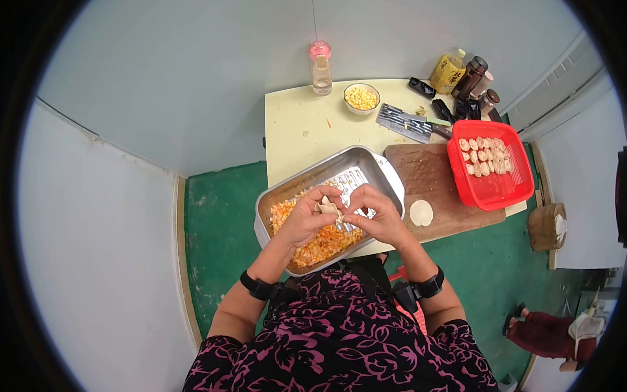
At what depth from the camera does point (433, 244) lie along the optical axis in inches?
45.75

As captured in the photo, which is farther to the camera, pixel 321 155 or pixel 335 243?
pixel 321 155

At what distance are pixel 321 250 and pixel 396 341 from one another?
339 mm

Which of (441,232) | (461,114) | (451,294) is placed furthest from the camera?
(461,114)

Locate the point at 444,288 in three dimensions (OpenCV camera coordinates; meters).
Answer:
(0.235, 0.169, 0.280)

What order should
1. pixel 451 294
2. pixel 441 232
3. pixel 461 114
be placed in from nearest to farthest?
pixel 451 294 < pixel 441 232 < pixel 461 114

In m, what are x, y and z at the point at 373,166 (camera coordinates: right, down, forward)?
(0.163, -0.080, 0.530)

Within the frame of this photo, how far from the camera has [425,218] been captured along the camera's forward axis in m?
0.499

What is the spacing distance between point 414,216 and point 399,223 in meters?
0.262

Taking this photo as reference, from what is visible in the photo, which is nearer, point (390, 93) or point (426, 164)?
point (426, 164)

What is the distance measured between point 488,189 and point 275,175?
0.704 meters

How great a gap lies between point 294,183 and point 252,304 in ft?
1.072

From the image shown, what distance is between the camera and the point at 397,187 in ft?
1.601

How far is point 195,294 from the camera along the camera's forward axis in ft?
3.948

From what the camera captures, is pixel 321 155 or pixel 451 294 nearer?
pixel 451 294

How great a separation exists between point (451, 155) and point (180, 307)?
1.727 m

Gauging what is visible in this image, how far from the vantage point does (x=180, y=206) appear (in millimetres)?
1235

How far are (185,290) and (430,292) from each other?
1.513m

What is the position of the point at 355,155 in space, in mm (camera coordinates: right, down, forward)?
(117, -114, 550)

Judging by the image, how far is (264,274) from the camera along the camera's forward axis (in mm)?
323

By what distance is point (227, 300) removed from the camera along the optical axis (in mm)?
307

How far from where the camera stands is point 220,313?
287 mm

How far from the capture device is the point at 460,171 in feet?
1.472
